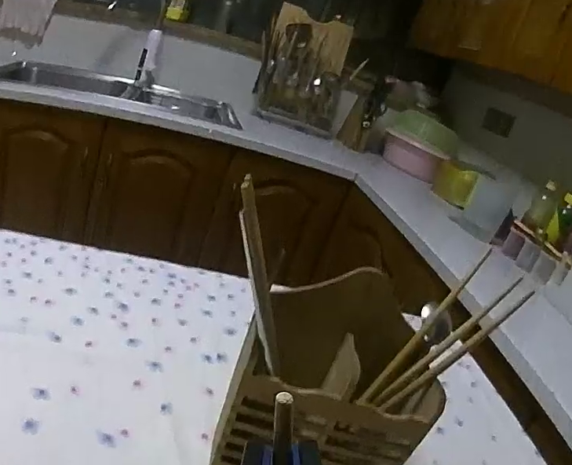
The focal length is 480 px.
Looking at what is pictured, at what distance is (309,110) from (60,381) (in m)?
1.43

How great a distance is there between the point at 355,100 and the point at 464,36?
1.585 ft

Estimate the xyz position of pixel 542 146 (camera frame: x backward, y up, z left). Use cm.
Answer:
(-142.5, 31.8, -83.2)

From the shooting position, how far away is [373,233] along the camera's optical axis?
121.7 cm

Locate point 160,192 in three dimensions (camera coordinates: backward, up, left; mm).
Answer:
(-1307, 118, 342)

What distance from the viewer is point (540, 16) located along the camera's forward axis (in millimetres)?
1143

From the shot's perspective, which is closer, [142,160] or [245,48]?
[142,160]

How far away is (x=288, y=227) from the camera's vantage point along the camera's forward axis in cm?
143.1

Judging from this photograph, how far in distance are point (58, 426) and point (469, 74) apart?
201.8 centimetres

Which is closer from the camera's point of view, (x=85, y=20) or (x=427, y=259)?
(x=427, y=259)

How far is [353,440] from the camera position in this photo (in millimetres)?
322

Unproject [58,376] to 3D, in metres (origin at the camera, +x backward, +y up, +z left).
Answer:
(-0.378, -0.119, 0.200)

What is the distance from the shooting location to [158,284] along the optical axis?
57.1 centimetres

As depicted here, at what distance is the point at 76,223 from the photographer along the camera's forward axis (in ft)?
4.22

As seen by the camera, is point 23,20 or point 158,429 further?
point 23,20

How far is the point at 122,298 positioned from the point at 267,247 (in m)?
0.93

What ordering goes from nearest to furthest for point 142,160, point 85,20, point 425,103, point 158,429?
point 158,429 → point 142,160 → point 85,20 → point 425,103

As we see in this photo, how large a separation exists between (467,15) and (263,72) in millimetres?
738

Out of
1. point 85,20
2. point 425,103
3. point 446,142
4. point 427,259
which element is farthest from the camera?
point 425,103

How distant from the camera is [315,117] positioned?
168.3cm

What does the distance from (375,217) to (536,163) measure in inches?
25.90

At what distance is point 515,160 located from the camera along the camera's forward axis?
1.53 m

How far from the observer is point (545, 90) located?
131.1 centimetres
